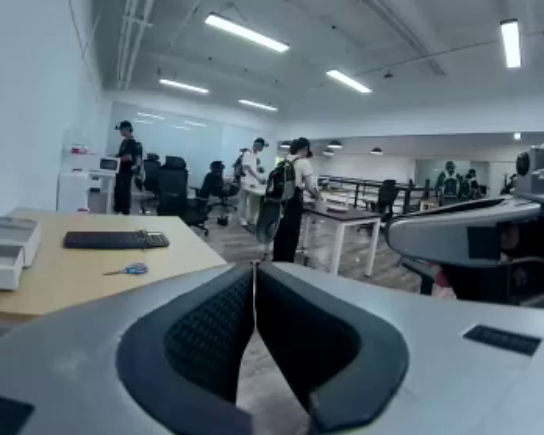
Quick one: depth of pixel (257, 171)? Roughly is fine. 438 centimetres from the camera.
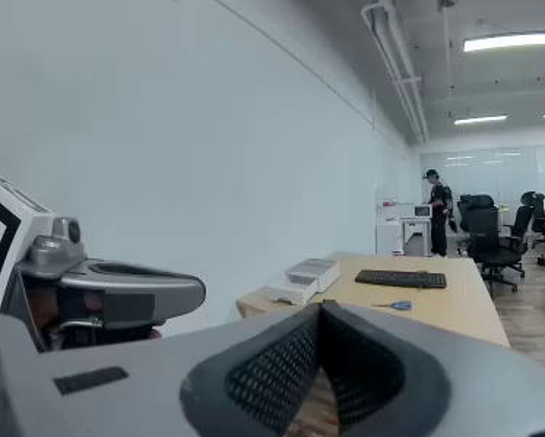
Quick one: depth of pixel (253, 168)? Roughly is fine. 104 centimetres from the camera.
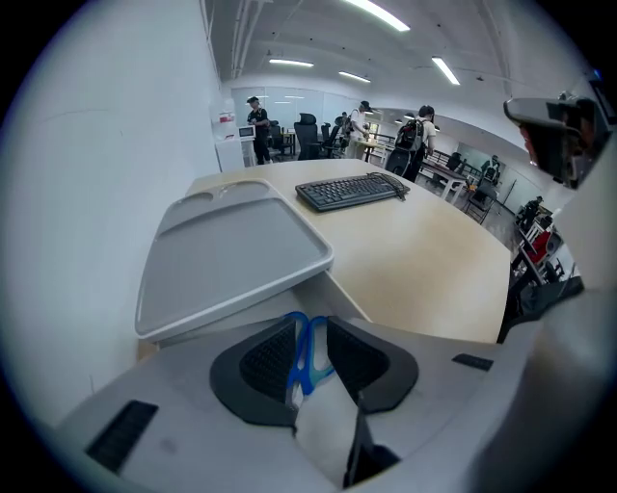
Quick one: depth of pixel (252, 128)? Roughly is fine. 219 centimetres from the camera.
